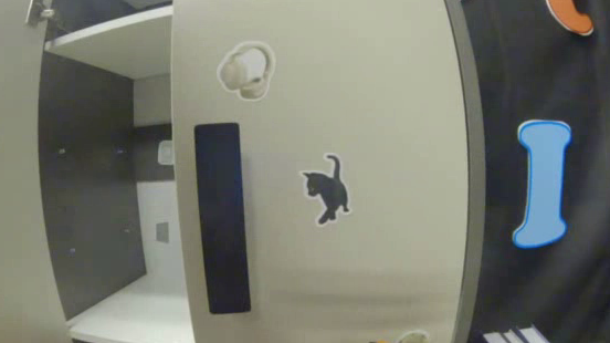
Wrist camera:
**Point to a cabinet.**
(x=115, y=75)

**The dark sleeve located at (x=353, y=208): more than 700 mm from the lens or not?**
dark sleeve not visible

